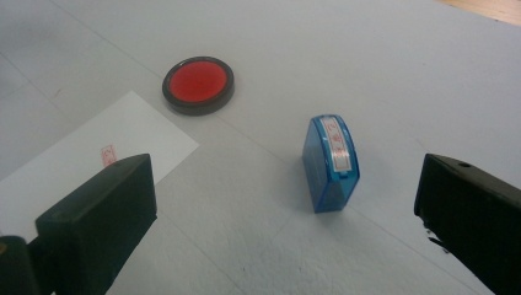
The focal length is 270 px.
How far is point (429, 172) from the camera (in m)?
0.084
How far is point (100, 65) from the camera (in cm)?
29.5
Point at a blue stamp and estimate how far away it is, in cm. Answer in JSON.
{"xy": [331, 161], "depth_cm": 15.3}
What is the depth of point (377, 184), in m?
0.204
